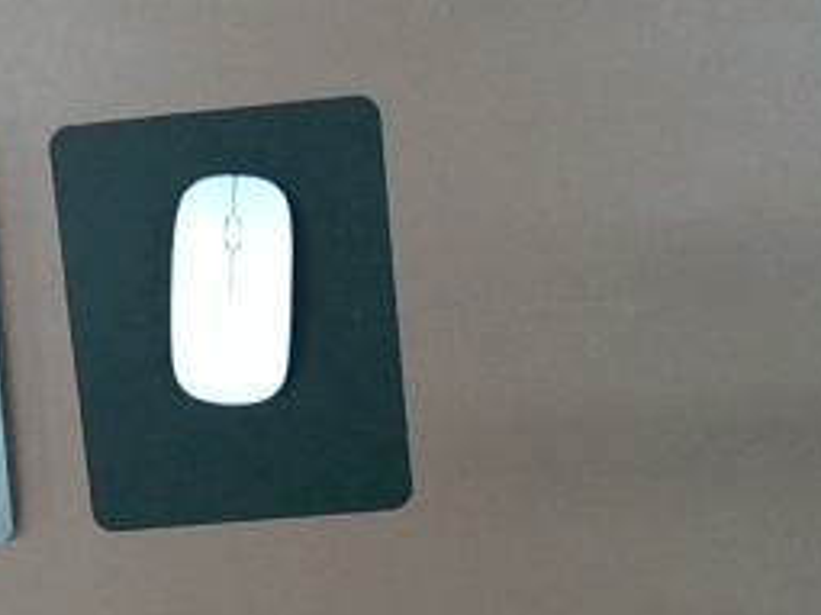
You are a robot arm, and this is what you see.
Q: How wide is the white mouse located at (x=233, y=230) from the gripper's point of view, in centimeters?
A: 5.8 cm
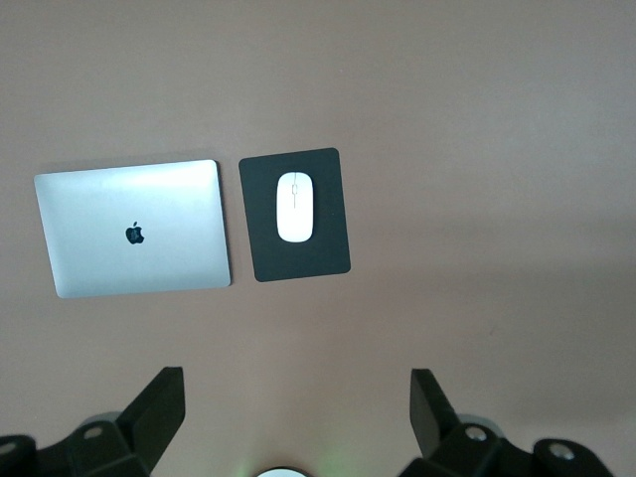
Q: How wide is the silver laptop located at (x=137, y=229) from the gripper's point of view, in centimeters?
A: 21.1 cm
